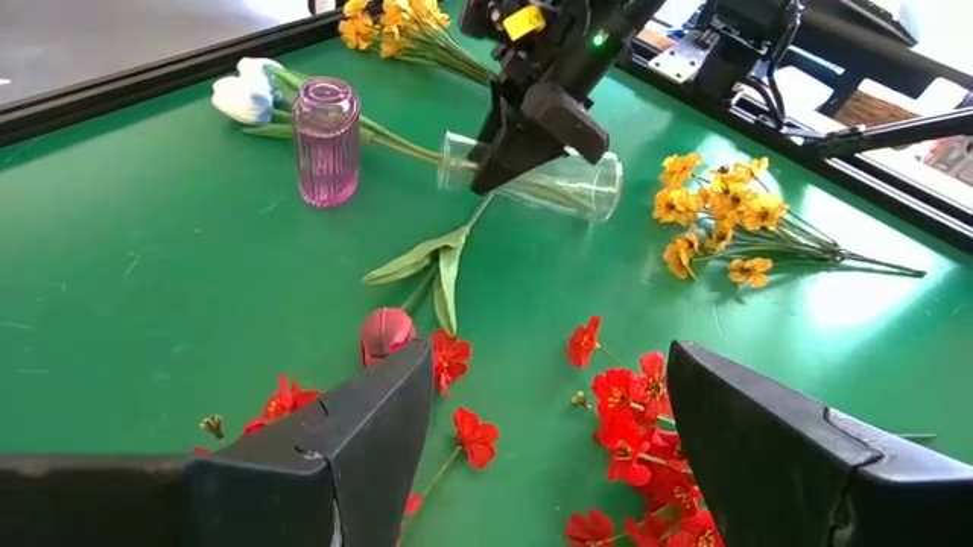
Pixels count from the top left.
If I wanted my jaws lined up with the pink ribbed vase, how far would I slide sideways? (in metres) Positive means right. -0.128
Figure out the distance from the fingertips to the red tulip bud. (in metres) 0.200
